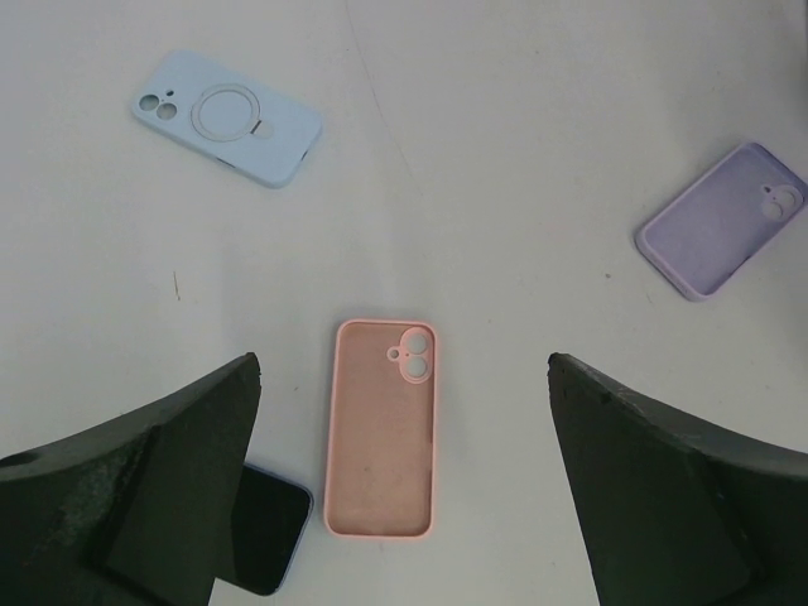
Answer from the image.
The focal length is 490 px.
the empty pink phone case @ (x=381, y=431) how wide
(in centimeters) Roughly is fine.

About 8 centimeters across.

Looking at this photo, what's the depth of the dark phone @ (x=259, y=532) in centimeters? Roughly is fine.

33 centimeters from the camera.

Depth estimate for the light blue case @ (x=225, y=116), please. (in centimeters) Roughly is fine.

About 41 centimeters.

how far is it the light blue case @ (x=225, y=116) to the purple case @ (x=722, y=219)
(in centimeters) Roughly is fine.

Looks like 42 centimeters.

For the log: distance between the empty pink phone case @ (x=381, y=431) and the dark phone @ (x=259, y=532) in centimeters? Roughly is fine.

10 centimeters

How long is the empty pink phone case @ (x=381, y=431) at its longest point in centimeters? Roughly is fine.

close to 15 centimeters

